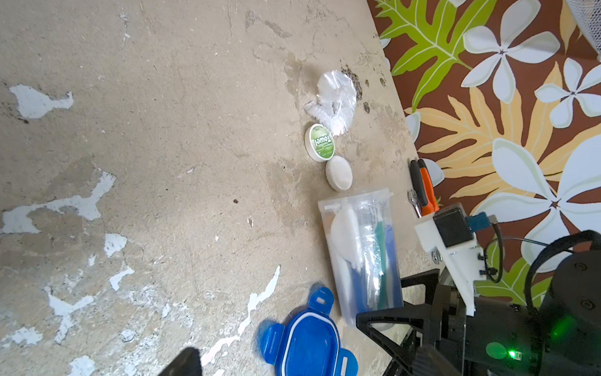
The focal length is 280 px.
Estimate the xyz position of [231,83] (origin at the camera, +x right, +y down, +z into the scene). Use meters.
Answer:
(-0.071, -0.101, 0.300)

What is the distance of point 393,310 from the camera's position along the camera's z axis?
25.5cm

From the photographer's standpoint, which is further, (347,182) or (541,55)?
(541,55)

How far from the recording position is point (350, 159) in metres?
0.411

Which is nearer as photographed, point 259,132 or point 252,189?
point 252,189

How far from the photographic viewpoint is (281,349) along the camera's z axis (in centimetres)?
25.7

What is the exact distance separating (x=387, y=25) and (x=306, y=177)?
467mm

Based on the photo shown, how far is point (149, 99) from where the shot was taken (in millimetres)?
240

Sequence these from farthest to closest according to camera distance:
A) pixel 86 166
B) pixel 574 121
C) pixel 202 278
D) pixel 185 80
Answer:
pixel 574 121, pixel 185 80, pixel 202 278, pixel 86 166

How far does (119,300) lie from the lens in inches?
7.59

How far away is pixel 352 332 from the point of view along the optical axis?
13.14 inches

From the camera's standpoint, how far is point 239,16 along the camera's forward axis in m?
0.328

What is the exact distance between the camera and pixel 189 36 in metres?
0.280

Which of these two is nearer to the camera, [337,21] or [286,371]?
[286,371]

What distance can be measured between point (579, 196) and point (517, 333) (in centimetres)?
40.3

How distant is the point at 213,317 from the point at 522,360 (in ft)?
0.854

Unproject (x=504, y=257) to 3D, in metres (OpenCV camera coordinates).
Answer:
(0.441, 0.142, 0.565)

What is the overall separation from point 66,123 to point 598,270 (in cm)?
37.3

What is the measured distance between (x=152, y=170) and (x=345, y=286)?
217mm

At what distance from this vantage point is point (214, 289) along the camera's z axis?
0.774 feet

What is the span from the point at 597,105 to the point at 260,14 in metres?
0.530

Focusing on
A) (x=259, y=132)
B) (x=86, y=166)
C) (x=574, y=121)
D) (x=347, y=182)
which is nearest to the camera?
(x=86, y=166)

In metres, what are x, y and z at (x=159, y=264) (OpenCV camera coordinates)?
(-0.108, 0.056, 0.214)
